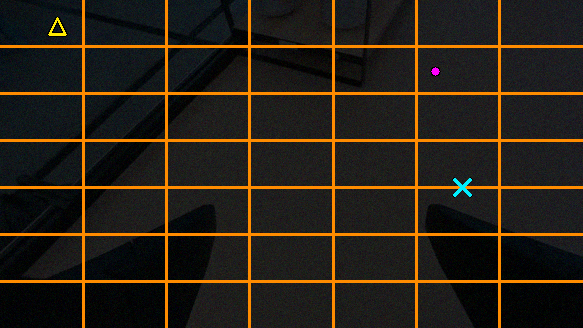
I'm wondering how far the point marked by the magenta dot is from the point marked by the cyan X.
7.1 inches
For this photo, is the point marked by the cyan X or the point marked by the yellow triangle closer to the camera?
the point marked by the cyan X
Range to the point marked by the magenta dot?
15.6 inches
